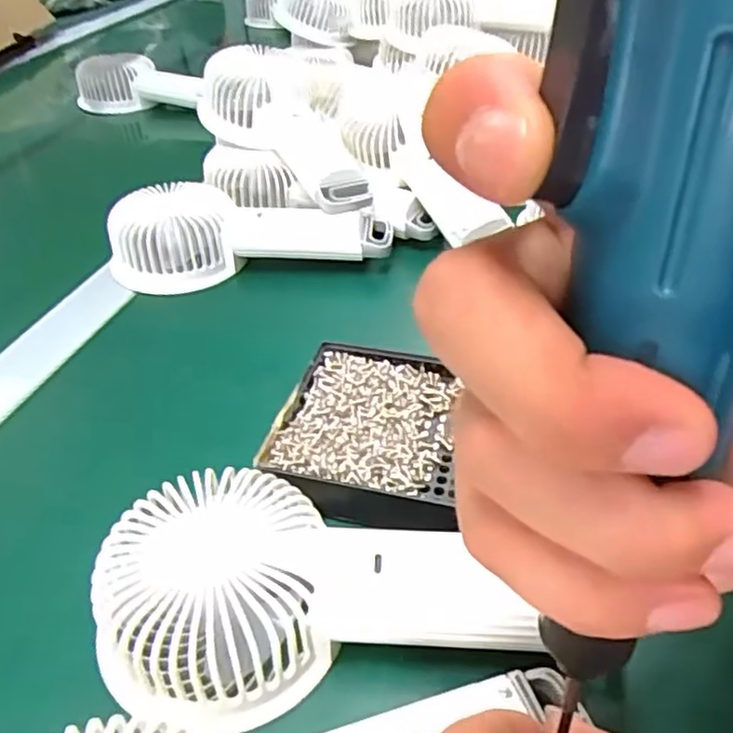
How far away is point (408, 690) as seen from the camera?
234mm

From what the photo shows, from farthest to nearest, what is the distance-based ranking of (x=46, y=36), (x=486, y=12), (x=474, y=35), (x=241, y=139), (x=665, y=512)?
(x=486, y=12) → (x=46, y=36) → (x=474, y=35) → (x=241, y=139) → (x=665, y=512)

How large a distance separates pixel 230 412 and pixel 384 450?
92 millimetres

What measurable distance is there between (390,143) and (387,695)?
34.1 cm

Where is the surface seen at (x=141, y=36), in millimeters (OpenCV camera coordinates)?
(-367, -539, 1089)

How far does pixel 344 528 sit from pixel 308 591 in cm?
2.8

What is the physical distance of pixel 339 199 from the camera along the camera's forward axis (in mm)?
422

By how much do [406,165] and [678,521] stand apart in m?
0.385

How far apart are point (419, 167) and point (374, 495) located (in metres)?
0.261

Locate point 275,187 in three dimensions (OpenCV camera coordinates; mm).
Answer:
(-64, -127, 474)

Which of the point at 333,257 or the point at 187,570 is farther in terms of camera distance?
the point at 333,257

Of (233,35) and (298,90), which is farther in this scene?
(233,35)

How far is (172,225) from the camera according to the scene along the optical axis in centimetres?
41.3

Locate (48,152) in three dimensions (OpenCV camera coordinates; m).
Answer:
(-0.341, -0.230, 0.715)

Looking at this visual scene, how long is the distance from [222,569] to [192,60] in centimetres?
123.8

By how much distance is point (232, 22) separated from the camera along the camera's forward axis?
1249mm

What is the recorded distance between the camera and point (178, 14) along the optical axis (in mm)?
1152

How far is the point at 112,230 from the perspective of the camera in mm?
418

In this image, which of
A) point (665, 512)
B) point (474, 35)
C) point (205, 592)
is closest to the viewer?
point (665, 512)

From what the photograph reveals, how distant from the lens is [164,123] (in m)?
0.691

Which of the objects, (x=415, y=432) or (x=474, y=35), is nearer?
(x=415, y=432)

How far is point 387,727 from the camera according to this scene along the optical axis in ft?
0.647

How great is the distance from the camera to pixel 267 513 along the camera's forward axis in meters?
0.236
